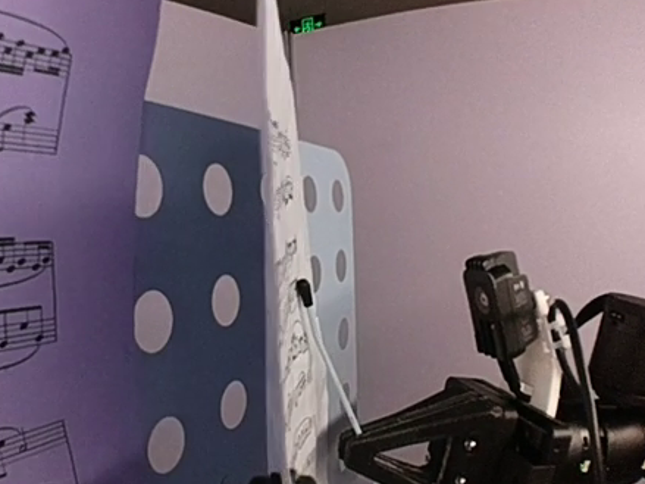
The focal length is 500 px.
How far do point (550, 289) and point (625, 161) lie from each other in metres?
0.217

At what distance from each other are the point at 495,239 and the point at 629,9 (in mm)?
403

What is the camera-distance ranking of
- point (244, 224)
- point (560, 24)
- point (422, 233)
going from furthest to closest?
point (422, 233)
point (560, 24)
point (244, 224)

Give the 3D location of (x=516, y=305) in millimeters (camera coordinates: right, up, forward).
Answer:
(99, -32, 241)

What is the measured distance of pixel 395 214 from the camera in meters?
0.826

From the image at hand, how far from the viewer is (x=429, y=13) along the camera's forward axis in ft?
2.442

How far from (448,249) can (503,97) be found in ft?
0.823

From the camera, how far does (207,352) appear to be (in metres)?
0.161

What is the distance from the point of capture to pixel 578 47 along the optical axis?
627 mm

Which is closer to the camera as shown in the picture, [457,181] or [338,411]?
[338,411]

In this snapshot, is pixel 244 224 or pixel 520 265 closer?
pixel 244 224

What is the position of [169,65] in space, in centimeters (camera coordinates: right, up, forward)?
(-22.4, 26.4, 69.0)

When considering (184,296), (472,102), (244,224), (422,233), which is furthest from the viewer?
(422,233)

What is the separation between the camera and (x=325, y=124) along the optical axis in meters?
0.879

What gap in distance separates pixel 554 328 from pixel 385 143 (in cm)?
61.8

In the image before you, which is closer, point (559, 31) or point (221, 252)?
point (221, 252)

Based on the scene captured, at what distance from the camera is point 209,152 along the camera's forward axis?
0.163m

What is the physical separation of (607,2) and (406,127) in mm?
381

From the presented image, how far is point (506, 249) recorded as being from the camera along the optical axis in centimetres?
73.0

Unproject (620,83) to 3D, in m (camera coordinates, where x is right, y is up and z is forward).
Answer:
(0.424, 0.221, 0.601)

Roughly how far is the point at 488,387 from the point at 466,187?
1.706ft

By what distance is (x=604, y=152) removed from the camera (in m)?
0.629

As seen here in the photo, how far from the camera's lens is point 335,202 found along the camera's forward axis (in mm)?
262
